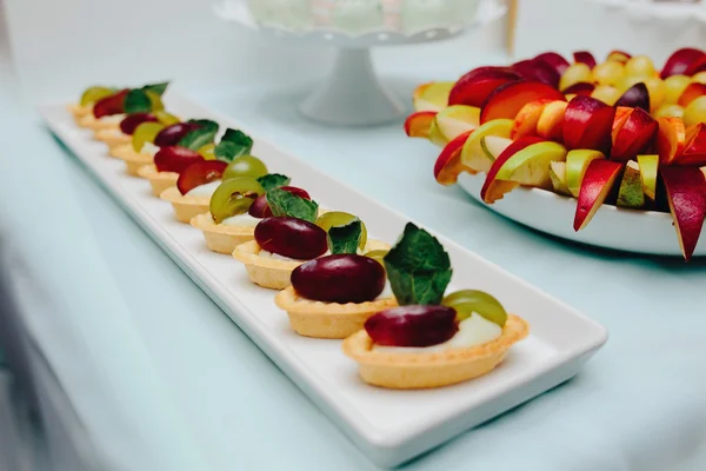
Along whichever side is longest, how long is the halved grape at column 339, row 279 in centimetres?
It measures roughly 3.8 cm.
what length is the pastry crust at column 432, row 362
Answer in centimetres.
Around 6.5 cm long.
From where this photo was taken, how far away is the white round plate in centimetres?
Close to 53.2 cm.
